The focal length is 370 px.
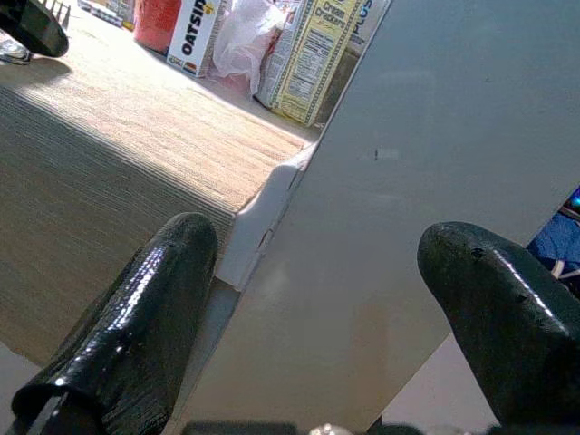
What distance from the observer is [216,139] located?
27.0 cm

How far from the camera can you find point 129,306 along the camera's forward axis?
61 millimetres

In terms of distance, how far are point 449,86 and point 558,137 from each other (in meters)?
0.045

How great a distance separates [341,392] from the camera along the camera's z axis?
0.648 ft

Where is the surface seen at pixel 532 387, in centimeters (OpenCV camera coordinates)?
(4.1, 3.0, 6.3)

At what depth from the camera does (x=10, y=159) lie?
201mm

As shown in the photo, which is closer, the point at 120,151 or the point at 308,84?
the point at 120,151

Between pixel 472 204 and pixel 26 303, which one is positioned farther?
pixel 26 303

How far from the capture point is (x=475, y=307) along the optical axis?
0.259ft

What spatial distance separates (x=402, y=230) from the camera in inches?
6.34

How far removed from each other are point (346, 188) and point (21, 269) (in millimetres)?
211

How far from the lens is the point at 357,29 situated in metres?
0.507

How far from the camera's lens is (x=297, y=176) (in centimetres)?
16.5

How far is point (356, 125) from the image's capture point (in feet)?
0.499

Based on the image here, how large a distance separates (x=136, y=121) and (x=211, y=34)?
0.981 feet

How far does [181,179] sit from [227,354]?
0.338ft

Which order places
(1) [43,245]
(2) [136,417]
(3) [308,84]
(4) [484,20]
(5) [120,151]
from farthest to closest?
(3) [308,84] > (1) [43,245] > (5) [120,151] > (4) [484,20] > (2) [136,417]

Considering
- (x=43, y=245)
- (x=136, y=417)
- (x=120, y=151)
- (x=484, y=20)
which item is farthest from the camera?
(x=43, y=245)

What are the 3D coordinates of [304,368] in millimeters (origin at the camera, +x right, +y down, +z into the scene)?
(7, 86, 198)

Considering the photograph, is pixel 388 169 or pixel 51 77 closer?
pixel 388 169

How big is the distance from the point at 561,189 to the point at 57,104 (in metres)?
0.244

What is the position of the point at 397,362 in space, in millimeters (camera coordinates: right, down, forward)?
(53, 76, 184)

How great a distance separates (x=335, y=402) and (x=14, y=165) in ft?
0.727
